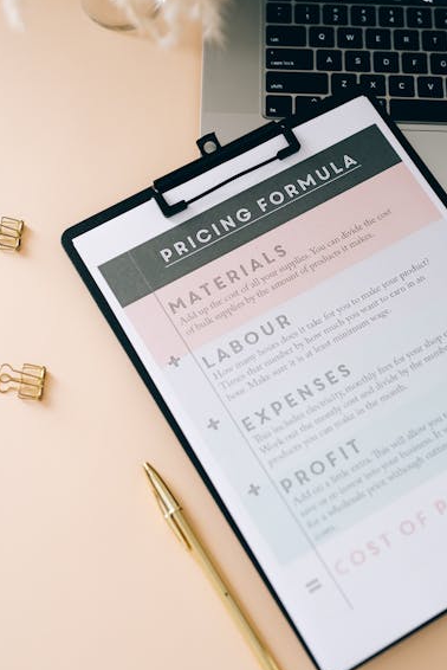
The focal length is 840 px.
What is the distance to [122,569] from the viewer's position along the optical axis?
653mm

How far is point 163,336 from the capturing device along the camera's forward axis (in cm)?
66

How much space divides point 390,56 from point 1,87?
1.14ft

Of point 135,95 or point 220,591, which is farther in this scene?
point 135,95

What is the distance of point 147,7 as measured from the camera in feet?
2.45

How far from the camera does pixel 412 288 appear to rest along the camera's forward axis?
670 millimetres

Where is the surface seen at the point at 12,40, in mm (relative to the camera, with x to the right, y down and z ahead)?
(-193, -268, 768)

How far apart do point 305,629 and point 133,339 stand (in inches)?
9.8

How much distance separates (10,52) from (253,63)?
22 centimetres

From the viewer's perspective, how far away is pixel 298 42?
2.44 feet

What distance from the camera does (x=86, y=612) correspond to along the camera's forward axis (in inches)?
25.5

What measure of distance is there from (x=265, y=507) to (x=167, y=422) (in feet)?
0.33

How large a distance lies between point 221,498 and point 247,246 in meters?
0.20

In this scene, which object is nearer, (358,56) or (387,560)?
(387,560)

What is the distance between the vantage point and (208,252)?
0.68 metres

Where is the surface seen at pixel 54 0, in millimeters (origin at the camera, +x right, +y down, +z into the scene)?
(-156, -310, 778)

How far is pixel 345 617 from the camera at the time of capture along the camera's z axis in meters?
0.61

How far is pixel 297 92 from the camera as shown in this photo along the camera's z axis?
0.73 metres

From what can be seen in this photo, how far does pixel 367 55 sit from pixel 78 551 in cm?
49

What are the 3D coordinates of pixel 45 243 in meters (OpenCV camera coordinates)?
(-0.15, -0.08, 0.72)
